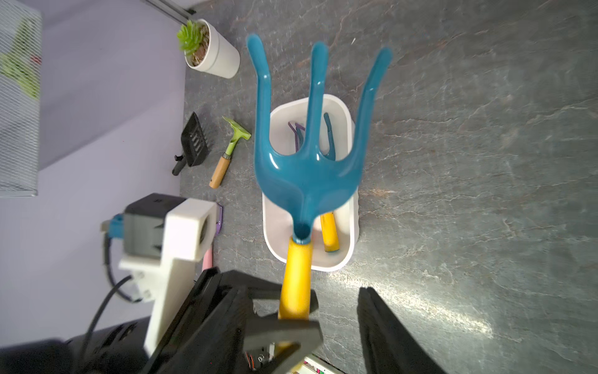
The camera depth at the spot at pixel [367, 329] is 86 mm.
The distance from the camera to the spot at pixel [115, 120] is 510 mm.
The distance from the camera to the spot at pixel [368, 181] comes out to 339 mm.
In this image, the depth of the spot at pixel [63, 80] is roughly 438 mm.
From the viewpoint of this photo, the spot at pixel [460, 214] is 277 mm away.
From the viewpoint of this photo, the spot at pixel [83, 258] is 485 mm away.
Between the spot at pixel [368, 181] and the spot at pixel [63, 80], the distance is 646 mm.
